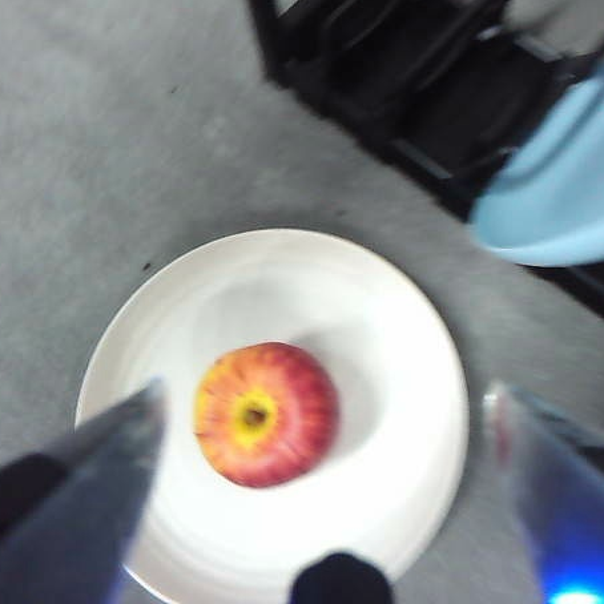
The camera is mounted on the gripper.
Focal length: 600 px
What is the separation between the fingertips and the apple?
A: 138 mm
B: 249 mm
A: 138 mm
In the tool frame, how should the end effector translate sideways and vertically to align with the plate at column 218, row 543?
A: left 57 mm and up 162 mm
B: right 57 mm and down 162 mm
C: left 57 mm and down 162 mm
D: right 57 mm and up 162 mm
C: left 57 mm and down 162 mm
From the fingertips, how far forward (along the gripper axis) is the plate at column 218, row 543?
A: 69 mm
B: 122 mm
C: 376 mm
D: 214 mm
B: 122 mm
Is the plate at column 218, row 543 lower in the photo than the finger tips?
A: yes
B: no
A: yes
